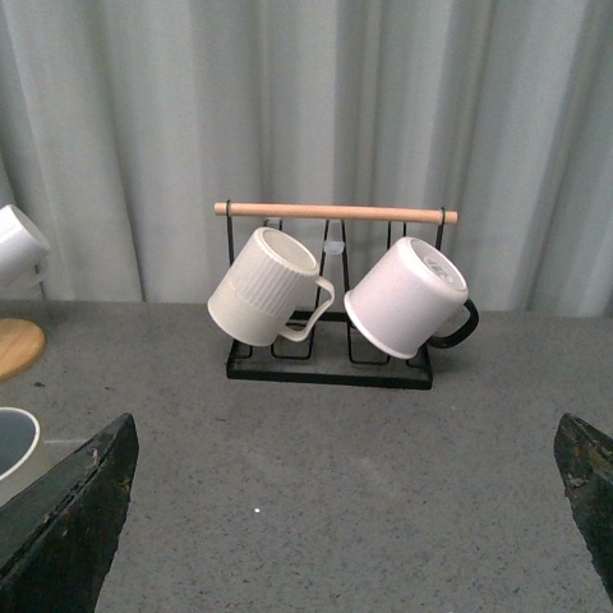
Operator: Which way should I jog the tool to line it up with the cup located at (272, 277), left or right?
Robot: Left
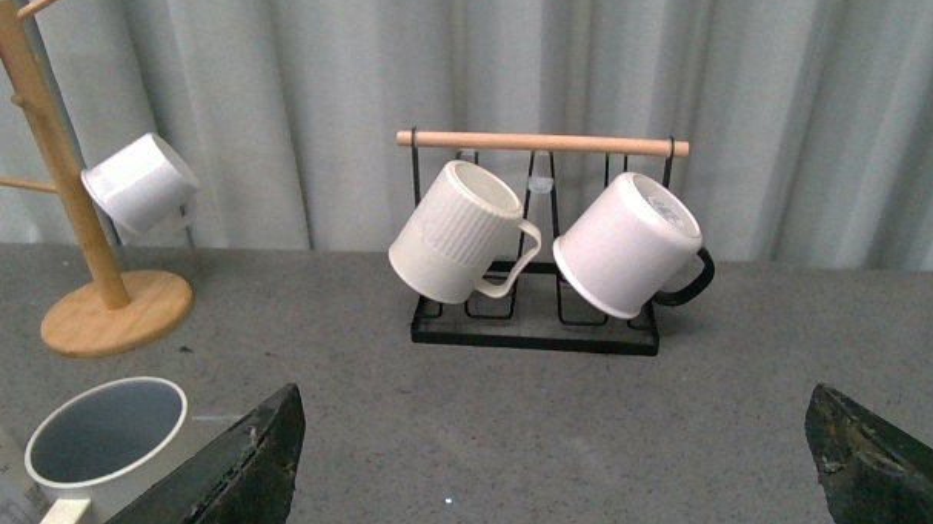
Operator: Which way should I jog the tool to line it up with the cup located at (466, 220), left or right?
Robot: Left
